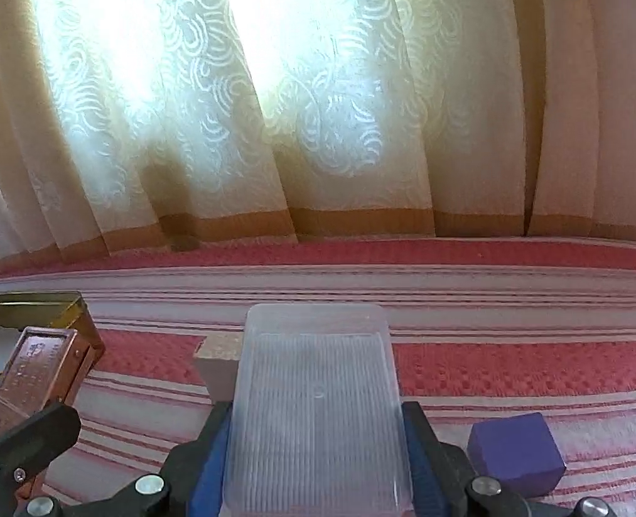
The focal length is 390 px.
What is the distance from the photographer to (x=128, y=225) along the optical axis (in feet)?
1.451

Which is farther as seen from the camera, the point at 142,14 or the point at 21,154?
the point at 21,154

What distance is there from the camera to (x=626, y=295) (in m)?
0.269

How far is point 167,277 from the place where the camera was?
39.4 cm

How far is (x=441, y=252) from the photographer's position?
37.3 centimetres

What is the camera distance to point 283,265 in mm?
387

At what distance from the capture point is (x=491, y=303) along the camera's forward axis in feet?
0.930

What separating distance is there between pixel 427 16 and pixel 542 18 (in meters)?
0.114

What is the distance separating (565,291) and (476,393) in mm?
160

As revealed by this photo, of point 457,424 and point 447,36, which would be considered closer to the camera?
point 457,424

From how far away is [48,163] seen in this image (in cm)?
40.2

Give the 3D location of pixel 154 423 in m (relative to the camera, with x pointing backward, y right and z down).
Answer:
(-0.205, -0.101, 0.098)

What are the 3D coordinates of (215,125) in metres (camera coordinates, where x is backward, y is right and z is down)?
(-0.369, -0.103, -0.137)

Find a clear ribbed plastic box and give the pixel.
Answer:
(317,413)

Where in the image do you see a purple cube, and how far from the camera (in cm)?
(515, 453), 13.9 cm

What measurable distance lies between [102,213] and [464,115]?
432 mm

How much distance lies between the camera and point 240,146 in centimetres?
37.9

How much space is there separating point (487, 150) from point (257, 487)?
37.0cm
